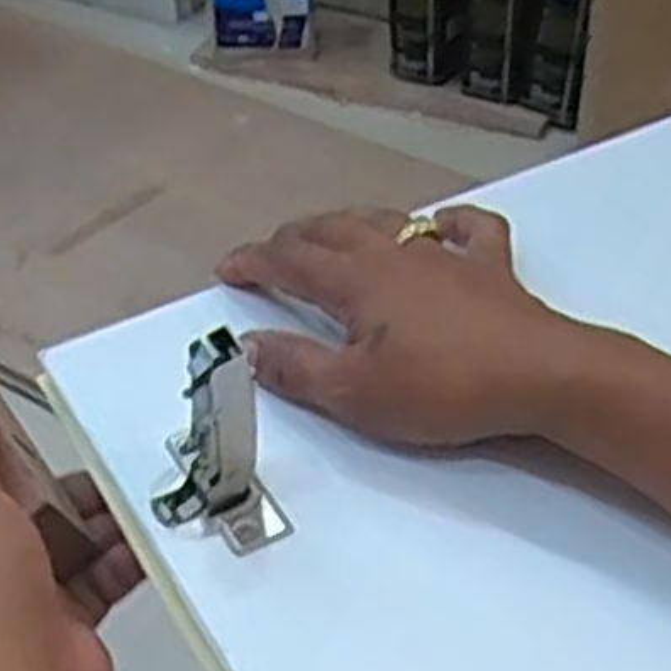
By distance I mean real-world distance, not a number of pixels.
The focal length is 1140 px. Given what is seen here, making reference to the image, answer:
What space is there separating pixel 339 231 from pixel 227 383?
122 mm

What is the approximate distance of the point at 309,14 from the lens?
1.76 meters

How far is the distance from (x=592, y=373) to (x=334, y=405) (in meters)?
0.10

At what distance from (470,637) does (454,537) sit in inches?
1.64

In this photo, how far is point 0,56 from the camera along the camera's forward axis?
1635mm

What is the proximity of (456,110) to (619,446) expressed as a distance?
4.325ft

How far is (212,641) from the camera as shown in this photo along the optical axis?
38.2cm

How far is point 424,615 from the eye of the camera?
0.38m

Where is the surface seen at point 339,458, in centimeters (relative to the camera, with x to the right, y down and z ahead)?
(0.2, 4.7, 43.3)

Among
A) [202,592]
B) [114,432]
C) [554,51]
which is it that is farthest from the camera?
[554,51]

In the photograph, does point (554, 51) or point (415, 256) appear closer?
point (415, 256)

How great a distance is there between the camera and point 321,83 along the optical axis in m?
1.73

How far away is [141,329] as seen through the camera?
48.7 centimetres

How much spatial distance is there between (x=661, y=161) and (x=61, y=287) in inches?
35.24

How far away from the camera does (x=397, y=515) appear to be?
412mm

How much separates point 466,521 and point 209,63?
146.9 centimetres

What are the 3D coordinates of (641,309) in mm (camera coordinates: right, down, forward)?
(164, -14, 606)

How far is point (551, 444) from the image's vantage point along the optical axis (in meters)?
0.40

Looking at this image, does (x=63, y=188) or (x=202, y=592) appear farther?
(x=63, y=188)

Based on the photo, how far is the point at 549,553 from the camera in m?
0.40

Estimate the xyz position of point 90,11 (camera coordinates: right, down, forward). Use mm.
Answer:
(-367, -487, 1860)

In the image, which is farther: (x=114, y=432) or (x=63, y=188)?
(x=63, y=188)

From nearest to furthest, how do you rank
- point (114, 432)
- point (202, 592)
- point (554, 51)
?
point (202, 592)
point (114, 432)
point (554, 51)
